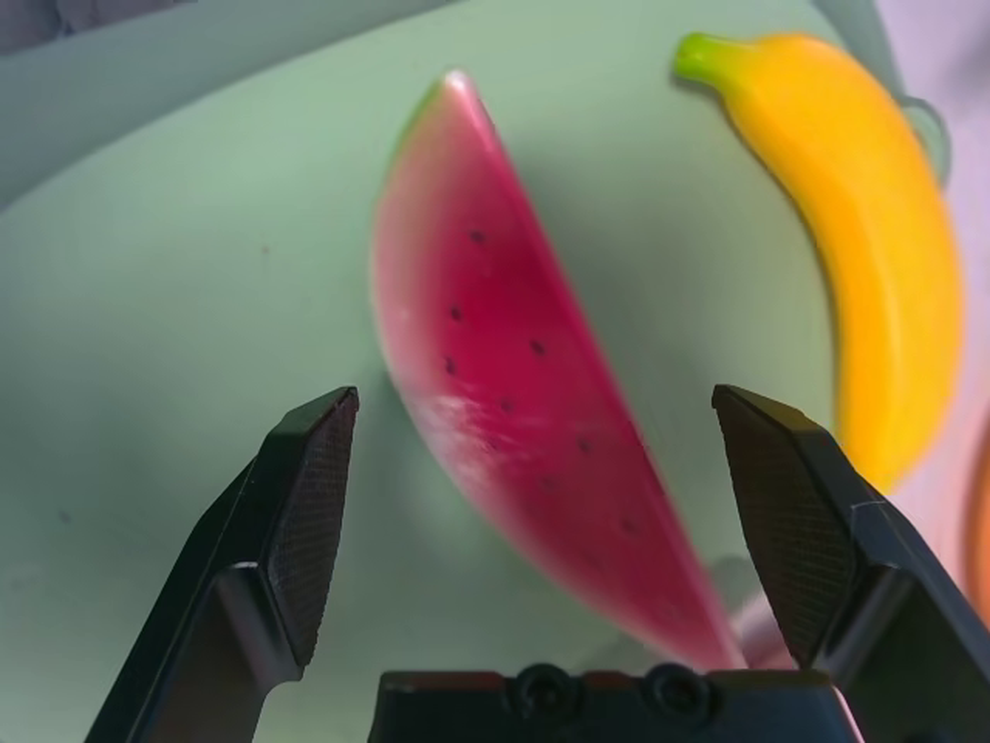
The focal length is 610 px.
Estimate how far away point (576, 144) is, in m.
0.171
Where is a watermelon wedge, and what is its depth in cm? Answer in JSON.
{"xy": [497, 364], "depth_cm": 11.1}
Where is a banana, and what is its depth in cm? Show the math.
Pixel: (826, 130)
Edge pixels: (767, 38), (939, 427)
Apparent span = √((939 - 767)² + (427 - 38)²) = 425 px
Actual span ≈ 12.8 cm
Depth = focal length × actual span / apparent span = 610 × 12.8 / 425 = 18.4 cm
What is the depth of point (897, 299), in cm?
18.0
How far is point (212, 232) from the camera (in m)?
0.140
